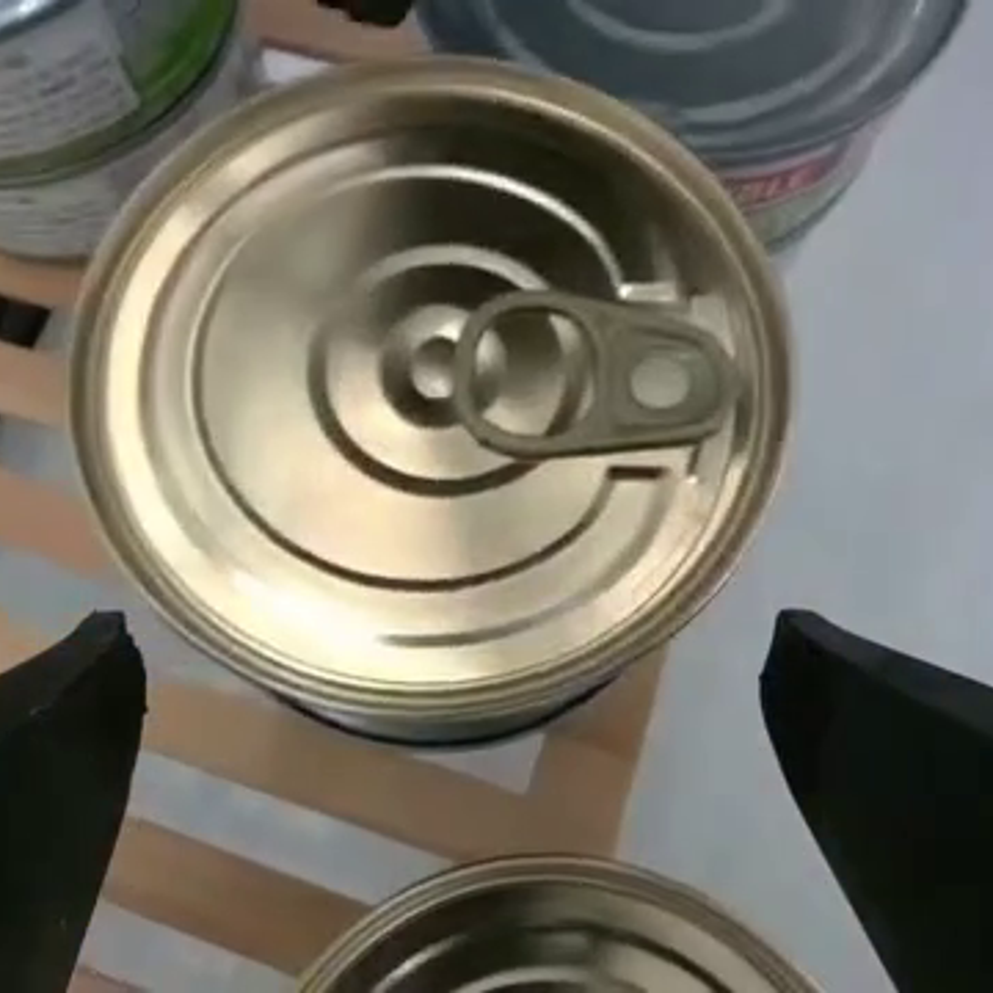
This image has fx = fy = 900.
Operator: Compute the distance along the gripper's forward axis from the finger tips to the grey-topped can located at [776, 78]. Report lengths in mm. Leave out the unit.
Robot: 49
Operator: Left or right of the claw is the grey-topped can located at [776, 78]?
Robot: right
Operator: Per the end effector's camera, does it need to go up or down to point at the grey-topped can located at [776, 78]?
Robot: up
